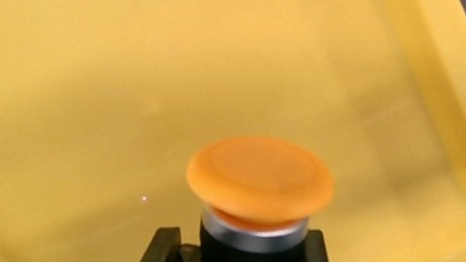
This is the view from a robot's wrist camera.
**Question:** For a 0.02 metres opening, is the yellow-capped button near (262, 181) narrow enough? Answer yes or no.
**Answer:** No

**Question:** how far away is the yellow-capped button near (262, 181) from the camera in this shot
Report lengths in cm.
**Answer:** 13.8 centimetres

